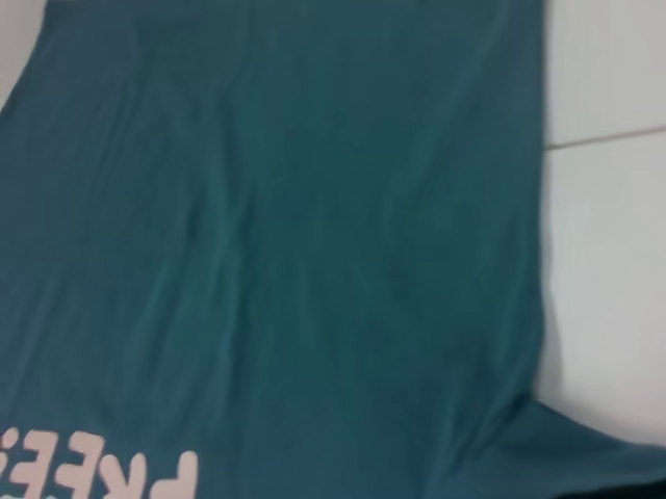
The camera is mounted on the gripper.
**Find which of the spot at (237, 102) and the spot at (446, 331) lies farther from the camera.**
the spot at (237, 102)

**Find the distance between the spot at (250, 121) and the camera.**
0.470 metres

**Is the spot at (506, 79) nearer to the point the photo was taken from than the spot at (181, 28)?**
yes

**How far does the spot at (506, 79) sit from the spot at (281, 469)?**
0.258 metres

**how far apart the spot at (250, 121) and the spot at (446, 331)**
0.236 metres

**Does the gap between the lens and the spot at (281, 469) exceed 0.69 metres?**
no

